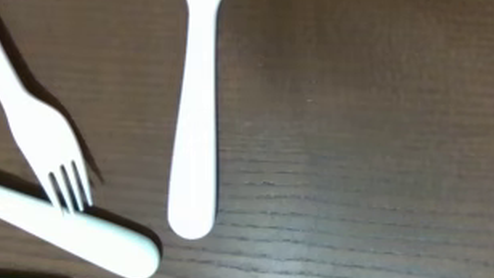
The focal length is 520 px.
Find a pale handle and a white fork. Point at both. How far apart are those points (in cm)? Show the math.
Pale handle: pixel (194, 155), depth ≈ 23.9 cm
White fork: pixel (40, 130), depth ≈ 23.4 cm
Difference in the image plane ≈ 7.0 cm
Depth difference = 23.9 − 23.4 = 0.5 cm
Straight-line distance = √(difference in the image plane² + depth difference²) = √(7.0² + 0.5²) = 7.0 cm
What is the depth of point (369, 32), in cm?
23.0
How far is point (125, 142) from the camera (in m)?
0.240
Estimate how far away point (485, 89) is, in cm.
23.4
